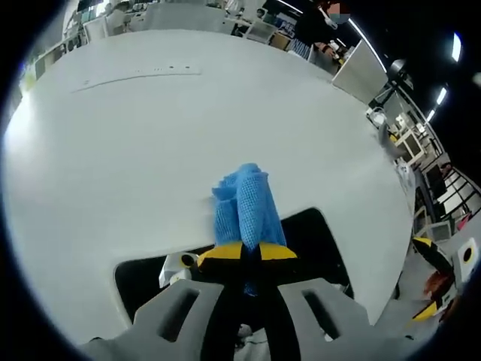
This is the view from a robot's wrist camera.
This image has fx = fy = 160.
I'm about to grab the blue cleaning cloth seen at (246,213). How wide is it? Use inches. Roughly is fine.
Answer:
About 2 inches.
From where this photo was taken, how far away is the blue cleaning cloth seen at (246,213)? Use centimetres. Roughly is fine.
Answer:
About 12 centimetres.
